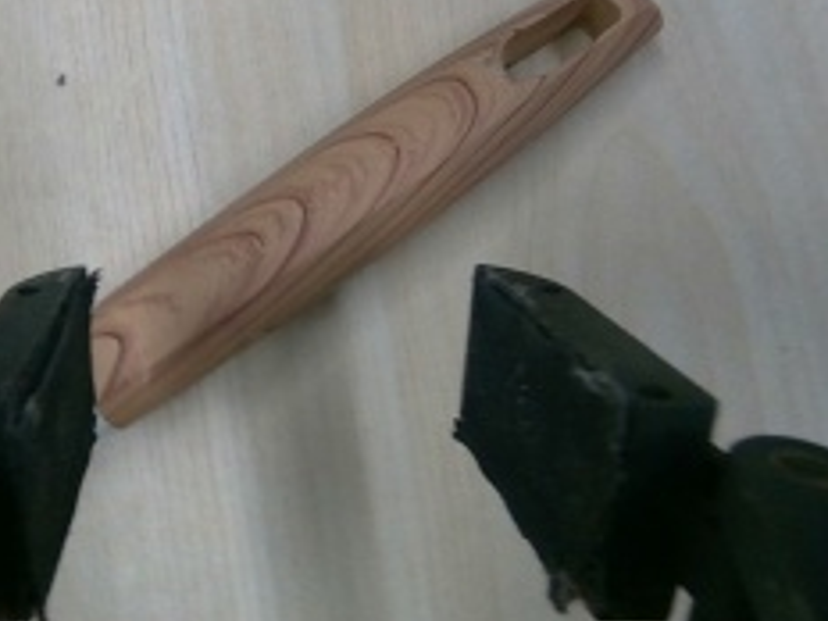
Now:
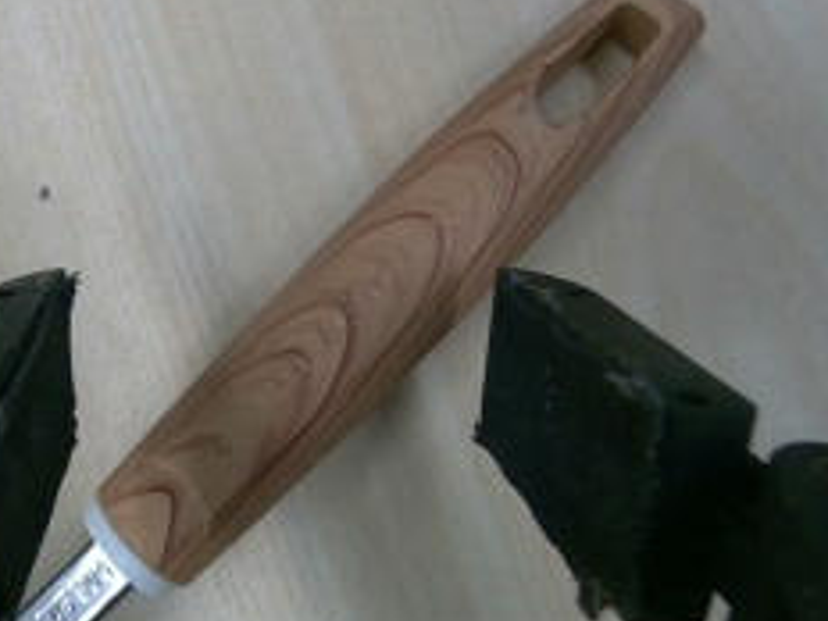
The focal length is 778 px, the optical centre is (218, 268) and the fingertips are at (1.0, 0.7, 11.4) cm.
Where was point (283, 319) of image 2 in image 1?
[248, 207]
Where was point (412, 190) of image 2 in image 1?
[380, 116]
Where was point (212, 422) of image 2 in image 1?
[168, 283]
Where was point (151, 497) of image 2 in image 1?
[105, 341]
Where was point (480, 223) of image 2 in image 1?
[434, 150]
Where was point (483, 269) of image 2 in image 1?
[431, 192]
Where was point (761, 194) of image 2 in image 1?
[688, 183]
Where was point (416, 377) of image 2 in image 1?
[354, 282]
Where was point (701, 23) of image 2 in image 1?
[658, 19]
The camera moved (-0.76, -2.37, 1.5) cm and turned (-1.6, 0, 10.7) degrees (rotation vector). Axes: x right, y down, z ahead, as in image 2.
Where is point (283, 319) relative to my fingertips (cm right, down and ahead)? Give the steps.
Same point in image 1: (248, 207)
Lens distortion: small
Corrected for the turn = (248, 207) rotated by (1.6, 0, -10.7) degrees = (234, 181)
Disparity in y = 181 - 319 = -138 px
Pixels from centre = 181 - 268 = -87 px
Depth = (focal length * move down - pixels from centre * move ahead) / disparity = (778 * (-2.37) - (-87) * 1.5) / (-138) = (-1843.86 - (-130.5)) / (-138) = -1713.36 / (-138) = 12.4 cm
Right of the camera = (x - centre x) * depth / focal length = (283 - 218) * 12.4 / 778 = 1.0 cm
Down from the camera = (y - centre y) * depth / focal length = (319 - 268) * 12.4 / 778 = 0.8 cm
From the fingertips = (right, down, depth) - fingertips = (1.0, 0.8, 12.4) - (1.0, 0.7, 11.4) = (0.0, 0.1, 1.0) cm
Would the fingertips close on that exact spot? maybe
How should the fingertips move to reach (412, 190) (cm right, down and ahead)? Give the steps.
Same point in image 1: (380, 116)
Lens distortion: small
Corrected for the turn = (380, 116) rotated by (1.6, 0, -10.7) degrees = (348, 66)
Disparity in y = 66 - 190 = -124 px
Pixels from centre = 66 - 268 = -202 px
Depth = (focal length * move down - pixels from centre * move ahead) / disparity = (778 * (-2.37) - (-202) * 1.5) / (-124) = (-1843.86 - (-303)) / (-124) = -1540.86 / (-124) = 12.4 cm
Right of the camera = (x - centre x) * depth / focal length = (412 - 218) * 12.4 / 778 = 3.1 cm
Down from the camera = (y - centre y) * depth / focal length = (190 - 268) * 12.4 / 778 = -1.2 cm
From the fingertips = (right, down, depth) - fingertips = (3.1, -1.2, 12.4) - (1.0, 0.7, 11.4) = (2.1, -1.9, 1.0) cm
Would the fingertips close on that exact spot? no
